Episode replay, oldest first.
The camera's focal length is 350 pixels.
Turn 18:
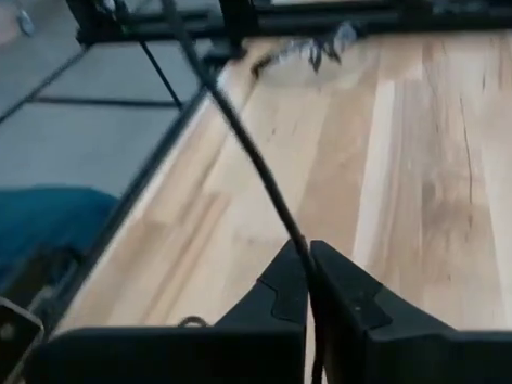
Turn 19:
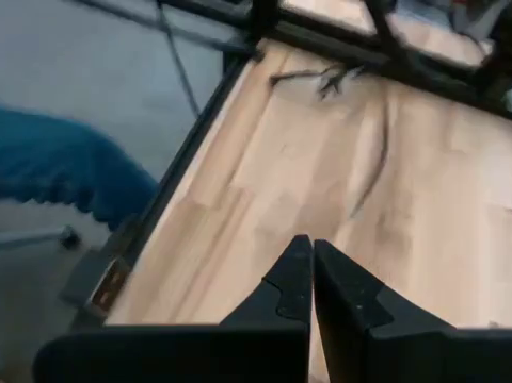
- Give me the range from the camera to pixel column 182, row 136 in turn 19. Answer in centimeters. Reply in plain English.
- Approximately 135.1 centimeters.
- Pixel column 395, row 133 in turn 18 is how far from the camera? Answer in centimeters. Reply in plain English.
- 30.0 centimeters.
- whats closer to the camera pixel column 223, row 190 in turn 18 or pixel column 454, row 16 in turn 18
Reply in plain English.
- It looks like pixel column 223, row 190 in turn 18 is nearer.
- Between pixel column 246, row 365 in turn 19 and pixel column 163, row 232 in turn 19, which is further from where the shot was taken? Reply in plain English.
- I think pixel column 163, row 232 in turn 19.
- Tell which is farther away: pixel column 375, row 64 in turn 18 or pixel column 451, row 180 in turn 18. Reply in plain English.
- Pixel column 375, row 64 in turn 18 is deeper.
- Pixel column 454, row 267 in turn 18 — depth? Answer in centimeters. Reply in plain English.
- 21.1 centimeters from the camera.
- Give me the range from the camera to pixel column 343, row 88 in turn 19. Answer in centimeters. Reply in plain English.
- 49.9 centimeters or so.
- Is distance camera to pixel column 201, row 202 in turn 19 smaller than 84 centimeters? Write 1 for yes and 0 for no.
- 1
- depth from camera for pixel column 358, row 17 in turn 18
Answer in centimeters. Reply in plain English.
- The camera is 42.4 centimeters from pixel column 358, row 17 in turn 18.
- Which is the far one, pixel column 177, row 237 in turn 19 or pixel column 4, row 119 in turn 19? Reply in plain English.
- I think pixel column 4, row 119 in turn 19.
